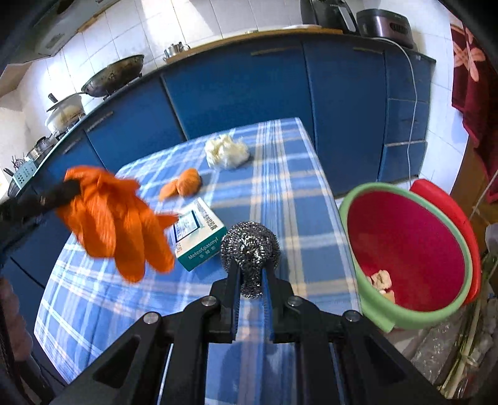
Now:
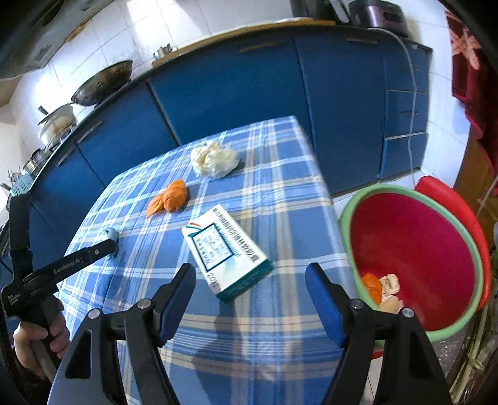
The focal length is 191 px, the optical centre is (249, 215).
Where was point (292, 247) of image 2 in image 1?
[297, 229]
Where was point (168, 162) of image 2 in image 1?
[178, 154]
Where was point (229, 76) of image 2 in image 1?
[239, 77]
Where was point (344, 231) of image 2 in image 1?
[343, 221]
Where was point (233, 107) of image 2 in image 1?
[241, 106]
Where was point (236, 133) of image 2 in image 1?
[245, 130]
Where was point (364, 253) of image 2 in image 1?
[360, 248]
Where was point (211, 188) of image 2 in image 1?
[223, 177]
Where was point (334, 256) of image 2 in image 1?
[333, 236]
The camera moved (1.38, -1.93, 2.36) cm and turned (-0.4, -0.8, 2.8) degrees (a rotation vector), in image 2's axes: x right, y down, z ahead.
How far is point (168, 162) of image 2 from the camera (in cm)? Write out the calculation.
Match in image 1: (178, 154)
Lens distortion: too large to triangulate
Depth by eye ~ 38.3 cm
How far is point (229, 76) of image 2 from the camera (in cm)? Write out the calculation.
Match in image 1: (239, 77)
Lens distortion: too large to triangulate
Depth by eye ~ 46.0 cm
